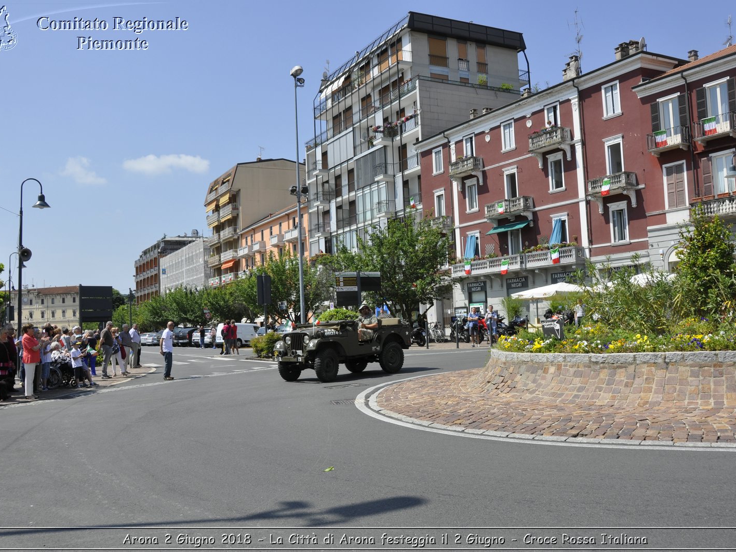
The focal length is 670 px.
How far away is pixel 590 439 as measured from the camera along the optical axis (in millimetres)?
7324

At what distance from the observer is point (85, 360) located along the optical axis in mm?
20990

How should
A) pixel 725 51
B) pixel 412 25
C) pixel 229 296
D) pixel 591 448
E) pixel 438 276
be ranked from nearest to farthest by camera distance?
pixel 591 448, pixel 725 51, pixel 438 276, pixel 412 25, pixel 229 296

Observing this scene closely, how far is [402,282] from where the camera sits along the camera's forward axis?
38773mm

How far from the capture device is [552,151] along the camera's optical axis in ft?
125

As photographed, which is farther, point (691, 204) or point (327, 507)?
point (691, 204)

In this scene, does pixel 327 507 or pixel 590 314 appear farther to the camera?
pixel 590 314

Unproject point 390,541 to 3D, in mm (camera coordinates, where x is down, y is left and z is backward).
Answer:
(1730, -149, -4388)

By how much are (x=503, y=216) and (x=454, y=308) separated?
25.4ft

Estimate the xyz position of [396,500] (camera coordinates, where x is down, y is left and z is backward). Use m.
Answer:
(1.78, -0.23, -5.34)

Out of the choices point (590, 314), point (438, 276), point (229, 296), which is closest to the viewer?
point (590, 314)

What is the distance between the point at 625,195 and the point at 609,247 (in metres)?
2.79

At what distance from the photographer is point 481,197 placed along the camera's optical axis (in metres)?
43.5

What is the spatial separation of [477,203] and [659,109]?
14.2 metres

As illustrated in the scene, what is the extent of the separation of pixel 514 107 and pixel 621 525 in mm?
38658

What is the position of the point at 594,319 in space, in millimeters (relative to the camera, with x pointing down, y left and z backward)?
(831, -4378, -12903)

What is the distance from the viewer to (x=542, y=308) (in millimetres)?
37564

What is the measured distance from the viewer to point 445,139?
4634 cm

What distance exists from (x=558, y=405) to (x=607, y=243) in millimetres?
27461

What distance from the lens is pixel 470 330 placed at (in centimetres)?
3272

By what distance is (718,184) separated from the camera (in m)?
29.6

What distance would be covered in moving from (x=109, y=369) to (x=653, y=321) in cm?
2349

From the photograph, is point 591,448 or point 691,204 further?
point 691,204
